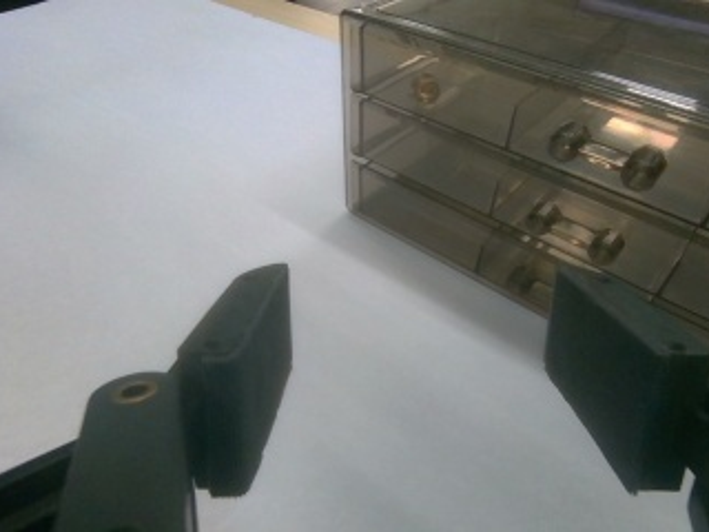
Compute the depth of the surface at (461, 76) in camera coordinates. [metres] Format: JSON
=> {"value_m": 0.180}
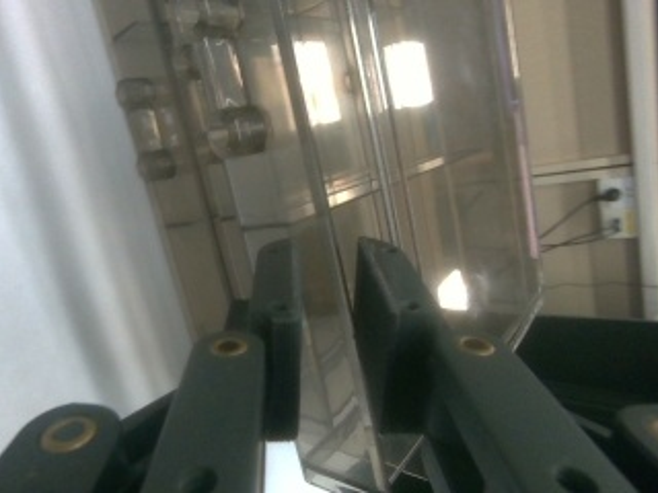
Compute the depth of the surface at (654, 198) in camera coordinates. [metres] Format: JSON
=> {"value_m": 1.091}
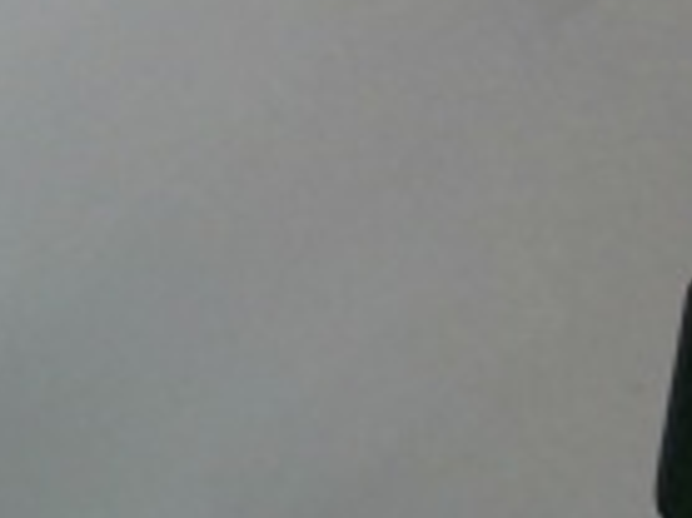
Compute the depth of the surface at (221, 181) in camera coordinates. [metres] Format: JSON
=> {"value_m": 0.245}
